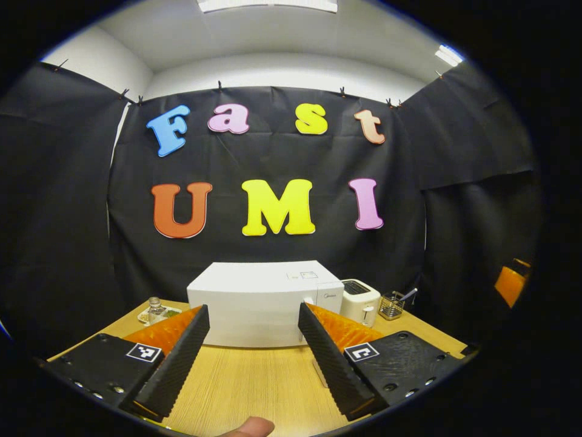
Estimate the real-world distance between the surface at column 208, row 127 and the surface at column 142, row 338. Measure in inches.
41.5
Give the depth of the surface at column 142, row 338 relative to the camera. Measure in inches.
2.6
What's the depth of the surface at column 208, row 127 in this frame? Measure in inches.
33.2
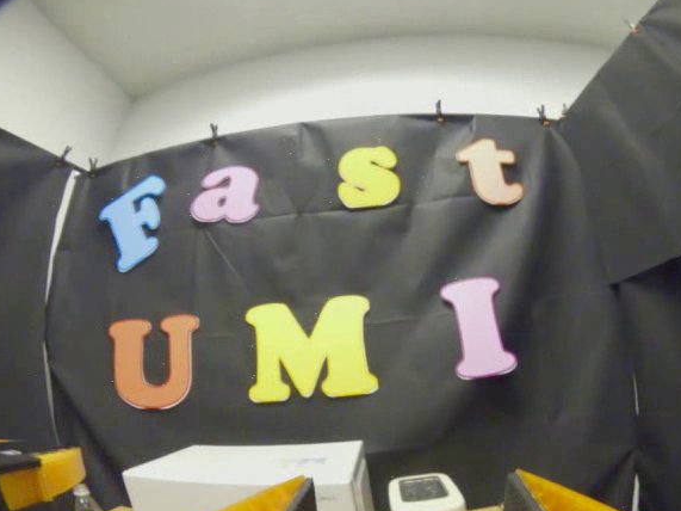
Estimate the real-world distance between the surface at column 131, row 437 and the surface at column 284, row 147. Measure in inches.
46.9
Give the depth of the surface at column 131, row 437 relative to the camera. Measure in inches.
36.2
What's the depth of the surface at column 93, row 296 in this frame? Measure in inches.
42.7
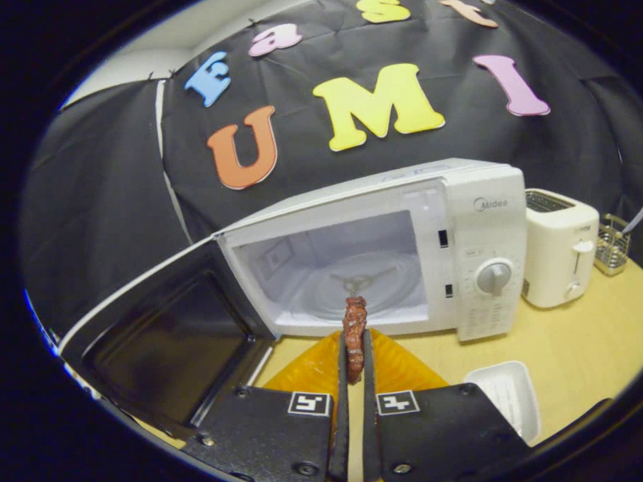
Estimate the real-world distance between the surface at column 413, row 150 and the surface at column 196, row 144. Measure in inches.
30.2
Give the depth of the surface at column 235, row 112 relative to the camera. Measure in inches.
25.3
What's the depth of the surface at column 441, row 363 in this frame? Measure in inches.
8.9
